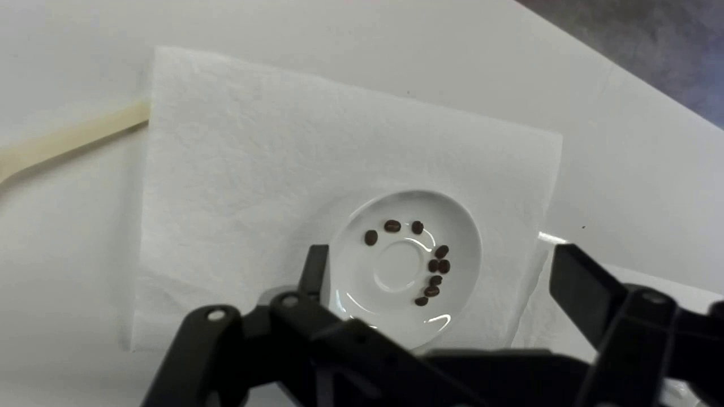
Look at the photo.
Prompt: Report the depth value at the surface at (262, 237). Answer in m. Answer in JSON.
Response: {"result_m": 0.248}

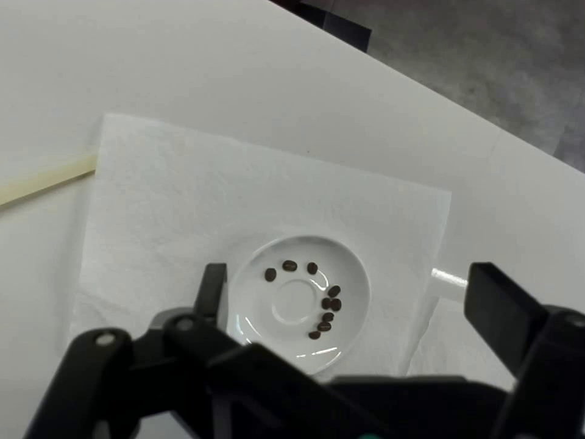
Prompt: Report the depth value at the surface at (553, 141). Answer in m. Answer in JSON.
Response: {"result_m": 1.426}

